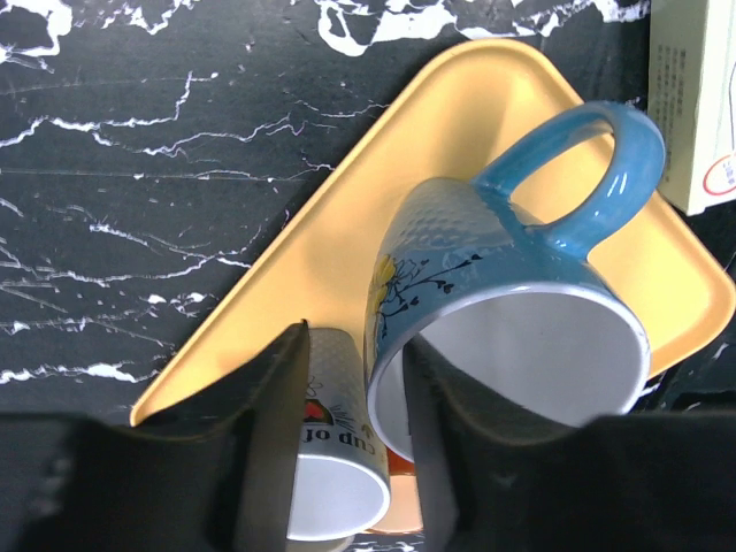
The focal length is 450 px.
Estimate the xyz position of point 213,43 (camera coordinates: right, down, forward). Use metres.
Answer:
(-0.057, -0.091, 0.173)

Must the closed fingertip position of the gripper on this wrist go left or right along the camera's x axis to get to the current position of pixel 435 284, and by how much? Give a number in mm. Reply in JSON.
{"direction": "right", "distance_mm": 22}

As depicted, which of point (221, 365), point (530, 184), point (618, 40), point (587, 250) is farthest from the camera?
point (221, 365)

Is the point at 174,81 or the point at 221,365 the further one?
the point at 221,365

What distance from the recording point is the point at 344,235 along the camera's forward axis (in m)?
0.218

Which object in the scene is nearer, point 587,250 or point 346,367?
point 587,250

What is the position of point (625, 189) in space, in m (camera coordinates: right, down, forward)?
(0.067, -0.023, 0.112)

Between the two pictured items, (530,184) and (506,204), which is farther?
(530,184)

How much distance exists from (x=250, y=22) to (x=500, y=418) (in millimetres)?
166

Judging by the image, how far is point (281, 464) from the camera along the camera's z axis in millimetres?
101

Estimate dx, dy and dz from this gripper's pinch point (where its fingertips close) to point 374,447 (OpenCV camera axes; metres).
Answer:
(0.008, 0.052, 0.038)

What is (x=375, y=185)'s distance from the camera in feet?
0.670

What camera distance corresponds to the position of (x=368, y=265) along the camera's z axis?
0.228 meters

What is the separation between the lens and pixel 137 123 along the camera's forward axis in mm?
189

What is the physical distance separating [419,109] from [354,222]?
0.058m

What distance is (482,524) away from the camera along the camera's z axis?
6.2 cm

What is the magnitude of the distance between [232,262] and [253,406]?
6.21 inches

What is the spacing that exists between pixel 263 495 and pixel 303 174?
14.8cm

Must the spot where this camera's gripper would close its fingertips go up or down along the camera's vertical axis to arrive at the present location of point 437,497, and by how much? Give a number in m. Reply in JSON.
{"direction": "down", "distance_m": 0.021}

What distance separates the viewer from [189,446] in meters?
0.048

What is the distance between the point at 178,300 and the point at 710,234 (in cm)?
27.8

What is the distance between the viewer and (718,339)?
27.1 cm

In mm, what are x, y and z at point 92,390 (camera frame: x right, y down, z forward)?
(-166, 69, 278)

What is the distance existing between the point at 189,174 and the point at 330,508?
0.166 m

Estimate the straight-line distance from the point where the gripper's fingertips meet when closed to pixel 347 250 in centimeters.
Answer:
8.1

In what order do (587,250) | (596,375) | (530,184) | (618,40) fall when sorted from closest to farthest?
(587,250)
(596,375)
(618,40)
(530,184)

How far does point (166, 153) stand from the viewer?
0.196m
